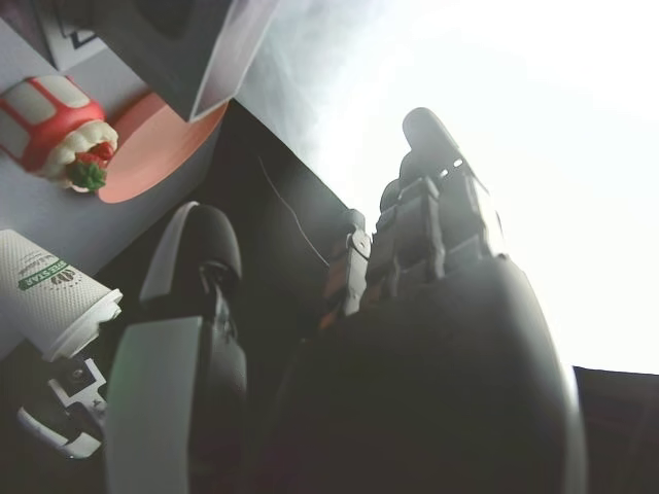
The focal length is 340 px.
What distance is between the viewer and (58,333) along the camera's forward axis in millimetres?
301

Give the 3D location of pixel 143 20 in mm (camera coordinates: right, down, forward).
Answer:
(-82, -95, 130)

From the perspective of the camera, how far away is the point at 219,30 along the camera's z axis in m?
0.119

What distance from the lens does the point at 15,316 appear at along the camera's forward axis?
0.300m

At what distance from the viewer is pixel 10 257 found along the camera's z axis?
0.980 ft

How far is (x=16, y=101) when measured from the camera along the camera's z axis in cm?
18.6

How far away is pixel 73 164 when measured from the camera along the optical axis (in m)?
0.210

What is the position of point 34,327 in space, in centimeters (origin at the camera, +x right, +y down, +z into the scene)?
(-28.8, 5.9, 30.1)

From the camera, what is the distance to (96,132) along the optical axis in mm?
214

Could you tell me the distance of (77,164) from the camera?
210mm

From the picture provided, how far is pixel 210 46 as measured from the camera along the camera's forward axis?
125 mm

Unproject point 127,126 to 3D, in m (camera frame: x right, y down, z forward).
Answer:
(-0.196, -0.119, 0.293)
